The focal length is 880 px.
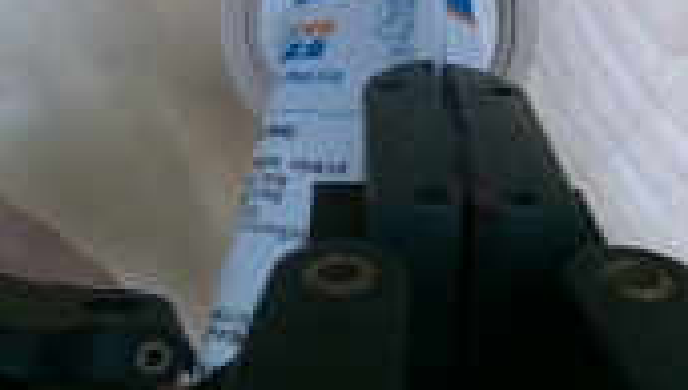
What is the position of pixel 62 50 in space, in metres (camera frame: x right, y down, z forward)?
(-0.095, -0.049, 0.295)

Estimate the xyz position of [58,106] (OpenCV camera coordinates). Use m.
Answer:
(-0.097, -0.030, 0.297)

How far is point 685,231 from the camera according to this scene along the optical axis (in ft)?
1.053

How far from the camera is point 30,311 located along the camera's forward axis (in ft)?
0.395

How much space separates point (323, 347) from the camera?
0.220 ft

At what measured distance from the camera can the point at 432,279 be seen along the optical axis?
0.277ft

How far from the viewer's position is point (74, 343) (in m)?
0.117

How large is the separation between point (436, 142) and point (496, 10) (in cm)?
12.8

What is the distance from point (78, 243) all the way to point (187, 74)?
0.069 meters

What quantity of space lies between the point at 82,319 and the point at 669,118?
254mm

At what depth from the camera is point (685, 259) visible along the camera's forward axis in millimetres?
322

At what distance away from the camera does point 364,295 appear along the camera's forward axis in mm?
73

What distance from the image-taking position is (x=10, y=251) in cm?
19.1

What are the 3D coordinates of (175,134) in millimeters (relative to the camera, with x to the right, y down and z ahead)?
(-58, -21, 301)

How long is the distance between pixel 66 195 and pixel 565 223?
0.247 meters

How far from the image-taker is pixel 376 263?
0.254 ft

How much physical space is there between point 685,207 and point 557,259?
0.259 m
